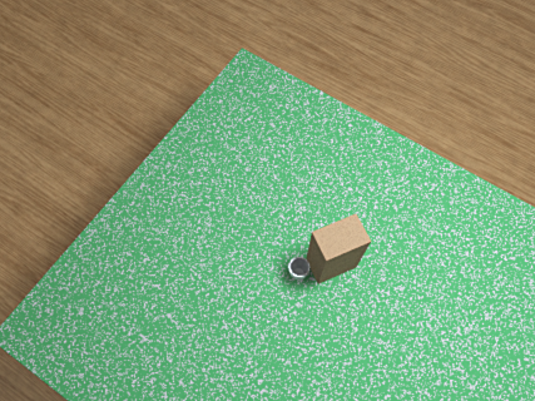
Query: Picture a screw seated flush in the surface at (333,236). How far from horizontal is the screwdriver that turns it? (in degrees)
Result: 90 degrees
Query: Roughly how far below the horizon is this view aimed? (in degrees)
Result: 65 degrees
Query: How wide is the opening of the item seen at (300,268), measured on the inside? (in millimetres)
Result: 45 mm
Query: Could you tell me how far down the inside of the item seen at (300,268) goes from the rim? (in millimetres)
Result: 57 mm
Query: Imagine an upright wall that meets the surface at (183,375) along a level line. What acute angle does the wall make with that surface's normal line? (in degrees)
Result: 0 degrees
